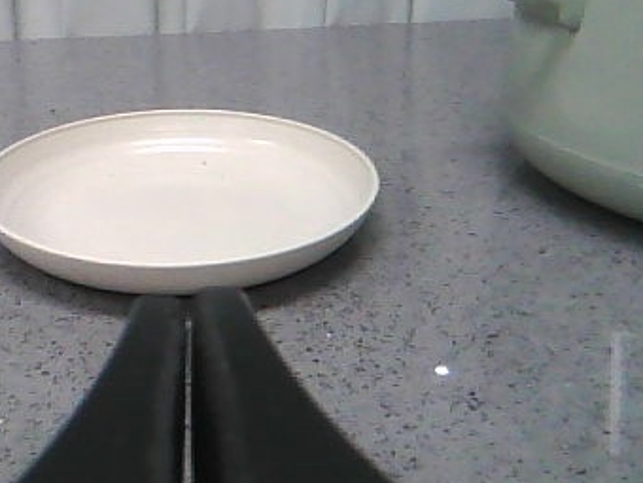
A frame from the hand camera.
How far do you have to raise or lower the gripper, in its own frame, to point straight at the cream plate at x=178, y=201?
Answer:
Down by 146 millimetres
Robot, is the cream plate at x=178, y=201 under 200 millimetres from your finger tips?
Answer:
No
